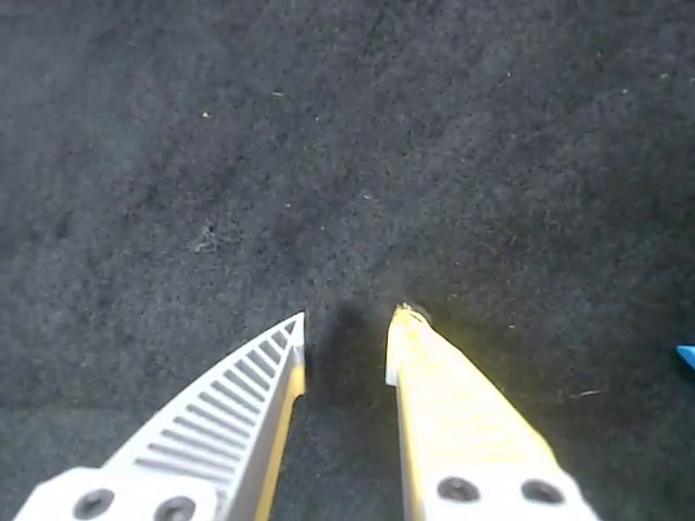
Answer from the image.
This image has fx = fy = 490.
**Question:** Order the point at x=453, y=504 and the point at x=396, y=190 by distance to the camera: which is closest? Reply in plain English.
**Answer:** Pretty sure it's the point at x=453, y=504.

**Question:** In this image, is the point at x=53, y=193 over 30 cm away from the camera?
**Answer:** No

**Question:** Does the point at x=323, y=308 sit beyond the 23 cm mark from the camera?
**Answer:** No

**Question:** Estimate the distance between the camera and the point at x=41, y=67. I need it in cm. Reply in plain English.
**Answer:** 14.2 cm from the camera.

